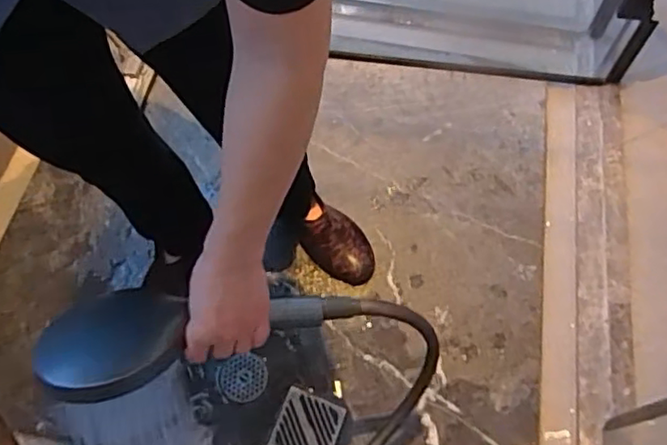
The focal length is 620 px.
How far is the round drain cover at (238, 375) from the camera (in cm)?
93.9
